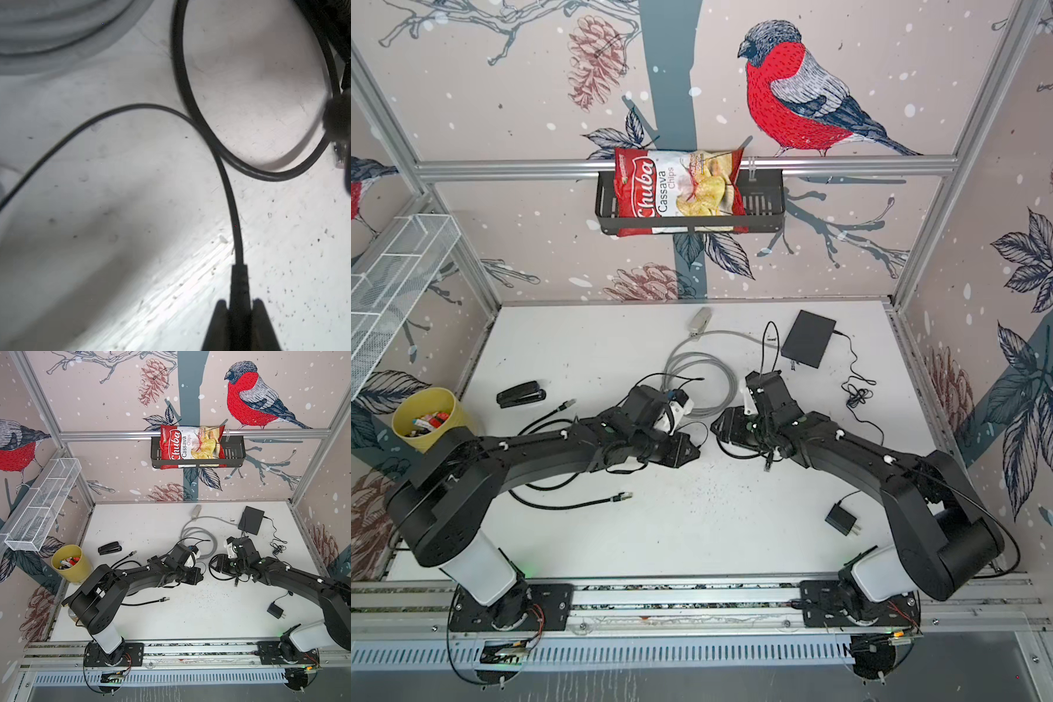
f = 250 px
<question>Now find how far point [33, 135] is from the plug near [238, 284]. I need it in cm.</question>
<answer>10 cm</answer>
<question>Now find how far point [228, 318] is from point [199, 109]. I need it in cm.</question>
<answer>10 cm</answer>
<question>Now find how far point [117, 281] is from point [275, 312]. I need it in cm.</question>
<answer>10 cm</answer>
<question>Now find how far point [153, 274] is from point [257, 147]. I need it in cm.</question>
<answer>9 cm</answer>
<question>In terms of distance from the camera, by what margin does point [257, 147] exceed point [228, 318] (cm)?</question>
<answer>7 cm</answer>
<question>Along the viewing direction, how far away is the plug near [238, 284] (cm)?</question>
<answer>9 cm</answer>
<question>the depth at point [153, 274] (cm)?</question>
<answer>13 cm</answer>
